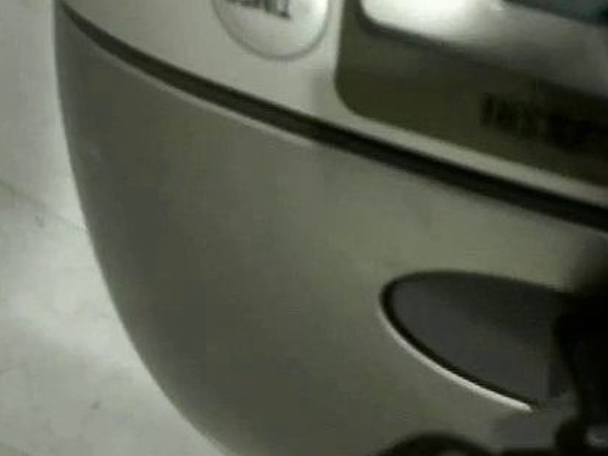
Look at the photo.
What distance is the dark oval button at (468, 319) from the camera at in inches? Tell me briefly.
The dark oval button at (468, 319) is at a depth of 7.0 inches.
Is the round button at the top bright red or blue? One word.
Neither
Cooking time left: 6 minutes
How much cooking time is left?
6 minutes
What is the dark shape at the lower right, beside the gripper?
A dark oval button or recess
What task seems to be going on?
The gripper seems to be reaching toward a kitchen appliance, perhaps to operate it.
